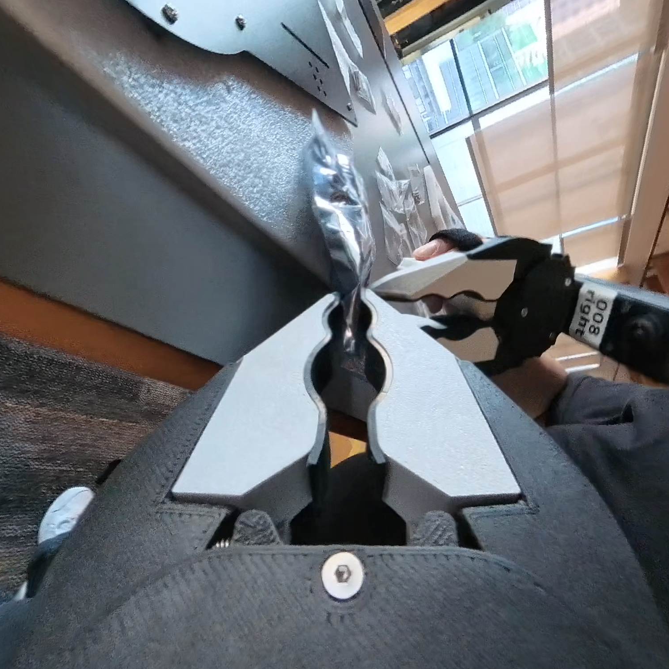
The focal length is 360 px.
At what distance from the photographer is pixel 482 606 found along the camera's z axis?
47mm

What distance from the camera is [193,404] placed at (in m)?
0.086

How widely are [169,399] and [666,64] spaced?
15.137 ft

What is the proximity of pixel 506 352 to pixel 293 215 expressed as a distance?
0.167 m

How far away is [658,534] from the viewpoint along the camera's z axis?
18.5cm

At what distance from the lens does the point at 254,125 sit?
0.568 feet

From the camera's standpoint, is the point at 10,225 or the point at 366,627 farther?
the point at 10,225

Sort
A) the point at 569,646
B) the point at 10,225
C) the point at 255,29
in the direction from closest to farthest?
1. the point at 569,646
2. the point at 10,225
3. the point at 255,29

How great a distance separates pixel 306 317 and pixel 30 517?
110.5cm

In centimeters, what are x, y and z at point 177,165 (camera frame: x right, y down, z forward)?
(-5.6, -6.1, 13.0)

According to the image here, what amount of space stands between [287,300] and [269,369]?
3.08 inches

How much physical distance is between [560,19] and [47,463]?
4367mm

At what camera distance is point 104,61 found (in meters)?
0.109

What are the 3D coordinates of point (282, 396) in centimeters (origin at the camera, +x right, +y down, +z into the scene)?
(-1.2, 1.5, 8.7)

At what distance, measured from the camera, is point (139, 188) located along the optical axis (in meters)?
0.114

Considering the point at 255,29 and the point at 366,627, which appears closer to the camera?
the point at 366,627

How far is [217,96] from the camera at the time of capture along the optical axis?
0.153m

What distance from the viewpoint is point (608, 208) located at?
15.138ft

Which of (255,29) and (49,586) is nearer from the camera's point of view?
(49,586)

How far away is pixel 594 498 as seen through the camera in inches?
2.43

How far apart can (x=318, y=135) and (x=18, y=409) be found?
3.471 ft

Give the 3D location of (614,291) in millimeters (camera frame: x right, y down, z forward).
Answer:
(172, -27, 210)

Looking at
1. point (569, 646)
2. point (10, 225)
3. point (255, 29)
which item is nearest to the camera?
point (569, 646)
